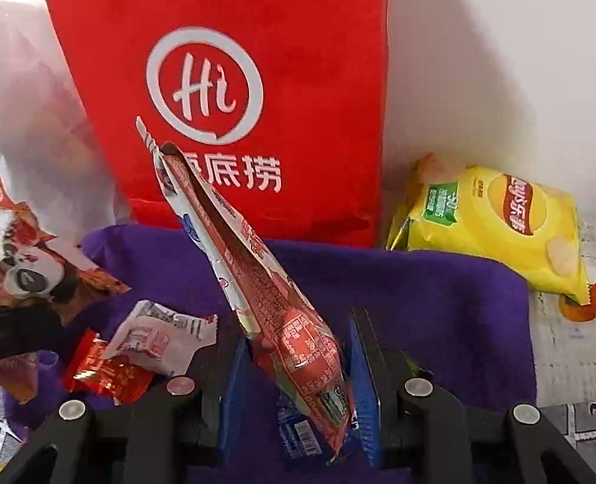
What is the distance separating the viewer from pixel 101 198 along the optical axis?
0.320 meters

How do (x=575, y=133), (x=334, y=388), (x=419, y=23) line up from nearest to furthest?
1. (x=334, y=388)
2. (x=419, y=23)
3. (x=575, y=133)

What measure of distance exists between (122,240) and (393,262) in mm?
228

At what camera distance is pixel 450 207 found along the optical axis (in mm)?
272

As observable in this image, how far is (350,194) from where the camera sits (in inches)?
9.53

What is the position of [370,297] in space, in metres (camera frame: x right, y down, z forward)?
(0.054, 0.042, 0.265)

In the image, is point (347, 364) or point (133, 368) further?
point (133, 368)

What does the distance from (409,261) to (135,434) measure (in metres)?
0.229

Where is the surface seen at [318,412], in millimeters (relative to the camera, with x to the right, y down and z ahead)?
(6, 55, 108)

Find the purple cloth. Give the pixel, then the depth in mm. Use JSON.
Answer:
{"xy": [440, 297], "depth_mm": 250}

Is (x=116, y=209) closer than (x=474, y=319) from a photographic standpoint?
No

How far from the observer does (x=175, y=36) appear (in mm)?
185

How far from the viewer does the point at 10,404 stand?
18.1 cm

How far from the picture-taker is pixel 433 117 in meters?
0.305

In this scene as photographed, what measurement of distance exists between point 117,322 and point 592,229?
1.574ft

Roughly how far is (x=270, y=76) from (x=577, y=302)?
0.308 m

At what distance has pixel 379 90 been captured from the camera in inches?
7.20

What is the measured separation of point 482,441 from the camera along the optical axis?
6.4 centimetres

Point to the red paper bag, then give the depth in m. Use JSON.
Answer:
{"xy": [234, 73], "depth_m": 0.198}
